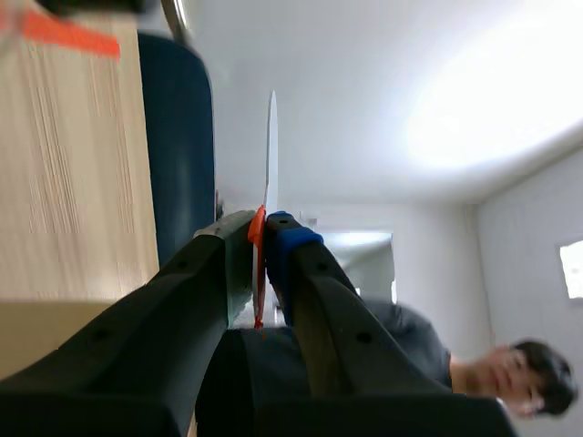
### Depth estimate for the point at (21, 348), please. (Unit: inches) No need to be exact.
Approximately 7 inches.

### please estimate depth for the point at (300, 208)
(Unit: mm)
The camera is 2729 millimeters from the point at (300, 208).

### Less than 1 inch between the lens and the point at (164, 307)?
No

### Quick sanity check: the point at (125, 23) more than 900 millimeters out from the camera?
No

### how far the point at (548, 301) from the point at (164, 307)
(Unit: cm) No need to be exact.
About 248 centimeters, straight-line.

